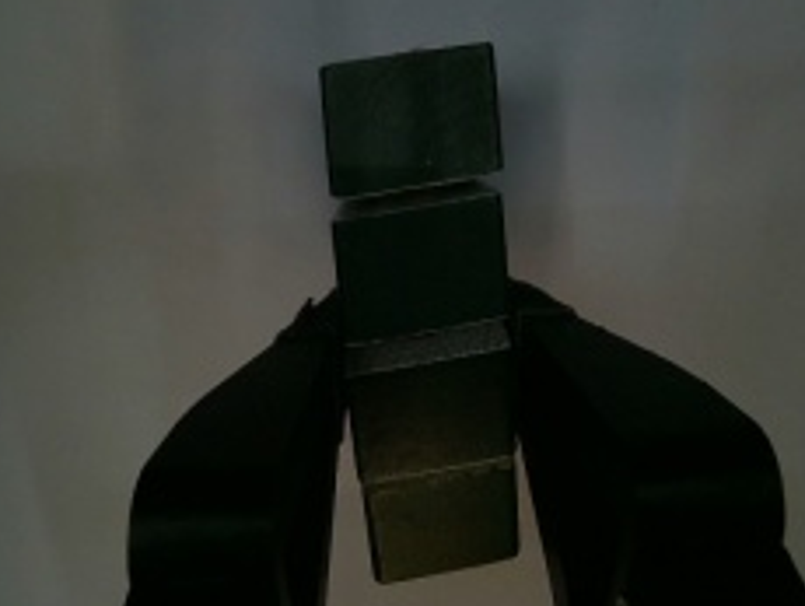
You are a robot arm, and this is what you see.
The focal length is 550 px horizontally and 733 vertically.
How long is the sushi roll at (418,131) from one end to the other? Answer in inches. approx. 1.2 inches
Give me the depth of the sushi roll at (418,131). Answer in inches. approx. 3.8 inches
